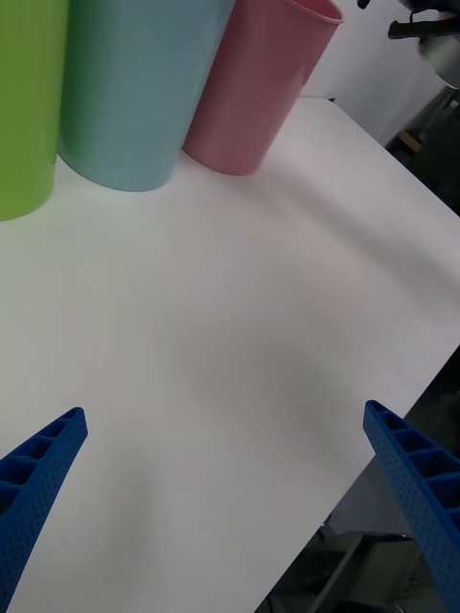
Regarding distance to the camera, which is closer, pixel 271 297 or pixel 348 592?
pixel 271 297

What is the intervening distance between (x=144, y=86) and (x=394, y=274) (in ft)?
1.438

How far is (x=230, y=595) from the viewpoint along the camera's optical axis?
9.99 inches

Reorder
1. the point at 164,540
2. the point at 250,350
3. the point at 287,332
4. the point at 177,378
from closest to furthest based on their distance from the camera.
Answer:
the point at 164,540
the point at 177,378
the point at 250,350
the point at 287,332

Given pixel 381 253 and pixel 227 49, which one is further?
pixel 381 253

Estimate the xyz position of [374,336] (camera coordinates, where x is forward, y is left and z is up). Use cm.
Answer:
(47.7, -18.5, -3.6)

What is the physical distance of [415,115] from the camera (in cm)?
135.6

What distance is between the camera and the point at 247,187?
570 millimetres

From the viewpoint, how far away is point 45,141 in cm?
34.2

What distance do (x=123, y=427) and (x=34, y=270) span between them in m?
0.171

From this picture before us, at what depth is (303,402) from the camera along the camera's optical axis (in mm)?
375

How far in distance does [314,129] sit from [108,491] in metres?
0.777

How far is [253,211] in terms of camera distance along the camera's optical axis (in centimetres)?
54.0

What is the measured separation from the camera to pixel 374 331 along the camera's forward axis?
0.482 meters

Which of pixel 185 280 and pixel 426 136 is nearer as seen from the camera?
pixel 185 280

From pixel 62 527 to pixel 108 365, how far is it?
0.124 m

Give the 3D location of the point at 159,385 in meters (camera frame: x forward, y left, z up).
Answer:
(0.332, 0.061, -0.068)

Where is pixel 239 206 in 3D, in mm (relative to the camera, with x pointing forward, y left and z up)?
(532, -15, 144)

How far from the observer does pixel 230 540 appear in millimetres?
275

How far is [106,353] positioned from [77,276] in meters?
0.088

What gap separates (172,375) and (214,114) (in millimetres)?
359

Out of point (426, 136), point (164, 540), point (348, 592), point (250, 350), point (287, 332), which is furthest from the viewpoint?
point (426, 136)

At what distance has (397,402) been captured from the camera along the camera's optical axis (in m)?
0.418
